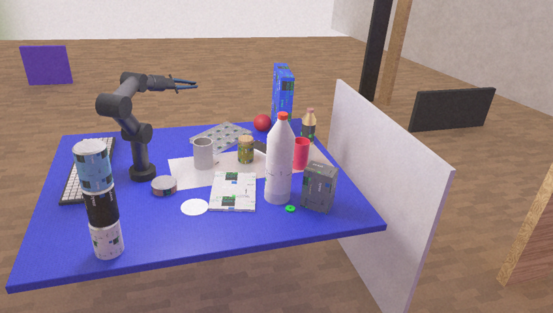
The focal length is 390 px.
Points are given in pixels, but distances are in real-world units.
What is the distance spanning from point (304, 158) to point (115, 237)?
2.355 feet

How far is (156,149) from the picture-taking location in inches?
61.42

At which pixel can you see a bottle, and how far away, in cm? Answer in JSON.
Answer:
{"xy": [308, 125], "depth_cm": 160.6}

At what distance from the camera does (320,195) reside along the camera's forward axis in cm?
123.2

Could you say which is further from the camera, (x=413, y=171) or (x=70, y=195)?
(x=413, y=171)

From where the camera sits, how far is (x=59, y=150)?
4.933ft

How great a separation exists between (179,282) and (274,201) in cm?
75.7

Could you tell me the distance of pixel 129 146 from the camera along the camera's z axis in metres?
1.57

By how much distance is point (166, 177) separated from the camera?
132.2 cm

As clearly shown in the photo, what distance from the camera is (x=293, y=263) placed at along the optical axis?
188.1 cm

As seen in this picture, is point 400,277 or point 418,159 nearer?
point 418,159

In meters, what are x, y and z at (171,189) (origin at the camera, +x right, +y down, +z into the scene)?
(-0.350, 0.109, 1.283)

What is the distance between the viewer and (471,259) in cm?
197.5

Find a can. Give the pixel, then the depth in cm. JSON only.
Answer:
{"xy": [164, 186], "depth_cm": 127.9}

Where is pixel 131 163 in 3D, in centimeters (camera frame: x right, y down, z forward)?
(-54.7, 2.6, 145.6)

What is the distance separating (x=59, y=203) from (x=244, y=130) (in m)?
0.78

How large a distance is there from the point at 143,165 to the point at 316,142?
73.4 cm

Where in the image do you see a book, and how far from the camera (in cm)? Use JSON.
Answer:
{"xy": [223, 136], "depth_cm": 164.2}

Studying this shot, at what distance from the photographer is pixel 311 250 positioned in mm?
1961

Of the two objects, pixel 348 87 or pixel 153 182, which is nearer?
pixel 153 182
